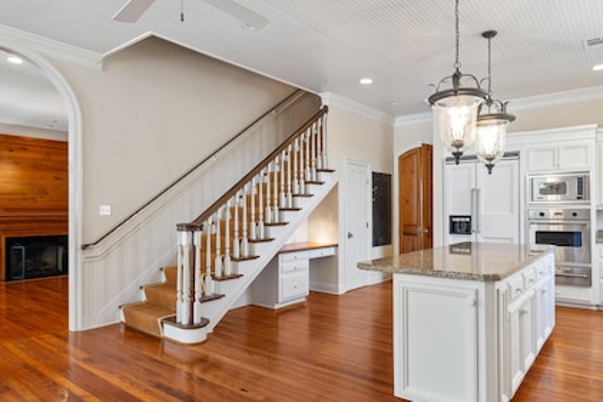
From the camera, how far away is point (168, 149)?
539cm

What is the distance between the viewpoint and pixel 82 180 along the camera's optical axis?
15.0 ft

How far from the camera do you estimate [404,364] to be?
253 centimetres

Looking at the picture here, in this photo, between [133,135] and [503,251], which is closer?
[503,251]

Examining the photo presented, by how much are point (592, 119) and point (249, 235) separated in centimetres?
490

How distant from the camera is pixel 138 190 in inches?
200

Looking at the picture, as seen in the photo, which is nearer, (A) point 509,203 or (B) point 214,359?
(B) point 214,359

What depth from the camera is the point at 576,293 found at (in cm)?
500

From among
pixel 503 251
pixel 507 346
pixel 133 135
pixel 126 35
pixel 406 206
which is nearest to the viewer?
pixel 507 346

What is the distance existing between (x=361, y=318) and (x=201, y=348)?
1.90m

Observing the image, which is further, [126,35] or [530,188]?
[530,188]

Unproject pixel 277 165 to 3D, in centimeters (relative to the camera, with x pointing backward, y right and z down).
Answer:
(-547, -30, -45)

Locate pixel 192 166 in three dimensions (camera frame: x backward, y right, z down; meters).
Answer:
(-5.65, -1.41, -0.44)

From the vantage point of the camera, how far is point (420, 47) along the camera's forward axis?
4.41 metres

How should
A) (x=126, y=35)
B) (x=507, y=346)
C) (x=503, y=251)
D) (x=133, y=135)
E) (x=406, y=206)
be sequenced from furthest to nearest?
1. (x=406, y=206)
2. (x=133, y=135)
3. (x=126, y=35)
4. (x=503, y=251)
5. (x=507, y=346)

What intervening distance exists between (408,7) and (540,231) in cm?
348

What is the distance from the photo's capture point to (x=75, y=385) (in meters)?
3.07

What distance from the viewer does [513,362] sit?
2.51m

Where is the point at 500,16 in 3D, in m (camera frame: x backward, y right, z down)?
(-3.63, 1.74, -1.60)

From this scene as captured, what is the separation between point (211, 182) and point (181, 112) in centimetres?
98

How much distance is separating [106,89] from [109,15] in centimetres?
116

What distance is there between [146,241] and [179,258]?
1126 mm

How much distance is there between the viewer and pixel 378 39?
4.24m
